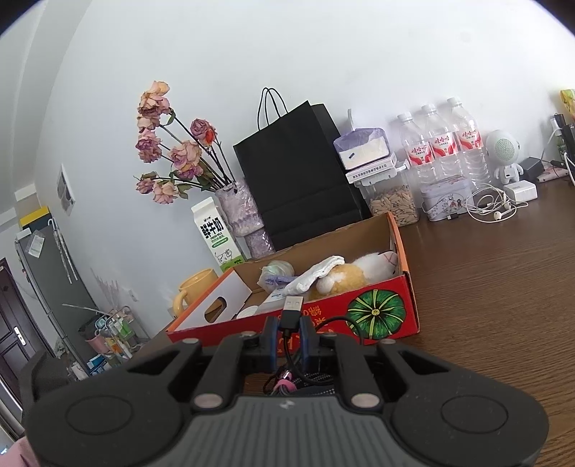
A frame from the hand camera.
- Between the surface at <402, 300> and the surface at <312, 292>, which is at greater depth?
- The surface at <312, 292>.
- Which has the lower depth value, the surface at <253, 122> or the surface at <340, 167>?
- The surface at <340, 167>.
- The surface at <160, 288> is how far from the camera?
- 134.1 cm.
